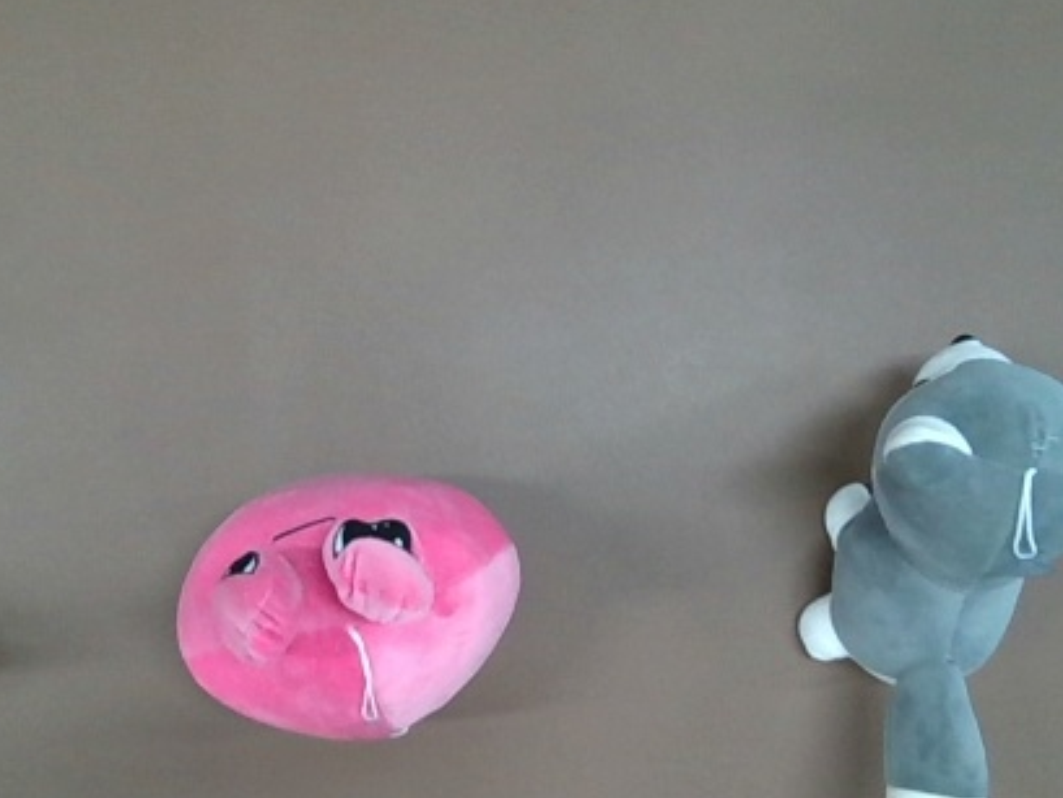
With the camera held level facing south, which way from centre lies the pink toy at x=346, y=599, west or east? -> east
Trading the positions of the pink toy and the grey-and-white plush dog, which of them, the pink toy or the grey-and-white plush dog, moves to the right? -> the pink toy
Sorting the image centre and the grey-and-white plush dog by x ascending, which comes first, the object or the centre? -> the centre
